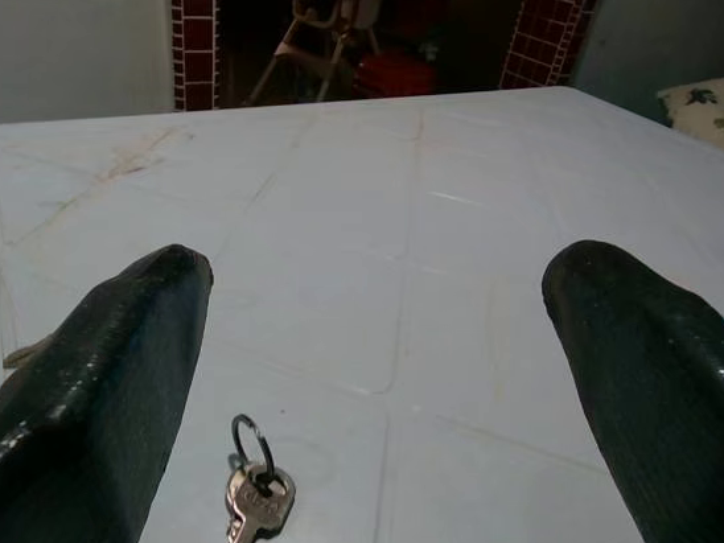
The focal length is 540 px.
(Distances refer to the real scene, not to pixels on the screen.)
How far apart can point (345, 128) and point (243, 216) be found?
0.21m

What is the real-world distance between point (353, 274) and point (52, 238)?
0.18 meters

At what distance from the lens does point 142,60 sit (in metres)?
0.80

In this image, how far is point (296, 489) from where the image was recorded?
0.20 meters

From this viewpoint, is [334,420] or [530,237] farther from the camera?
[530,237]

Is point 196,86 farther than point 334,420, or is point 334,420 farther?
point 196,86

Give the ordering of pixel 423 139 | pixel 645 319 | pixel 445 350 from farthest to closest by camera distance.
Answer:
1. pixel 423 139
2. pixel 445 350
3. pixel 645 319

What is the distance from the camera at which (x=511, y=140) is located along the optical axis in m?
0.57

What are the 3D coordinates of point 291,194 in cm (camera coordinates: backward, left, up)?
(-39.0, 5.2, 5.7)

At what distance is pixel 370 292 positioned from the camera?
1.003 feet

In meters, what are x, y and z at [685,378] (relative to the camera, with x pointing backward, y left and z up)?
(-0.067, -0.039, -0.013)

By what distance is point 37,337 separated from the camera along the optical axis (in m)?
0.24

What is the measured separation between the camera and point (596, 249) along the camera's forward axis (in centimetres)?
9.6

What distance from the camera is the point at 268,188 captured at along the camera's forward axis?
1.296 ft

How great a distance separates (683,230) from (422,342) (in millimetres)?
293

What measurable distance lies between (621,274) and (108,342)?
7.4 cm

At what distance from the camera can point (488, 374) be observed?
0.870 feet
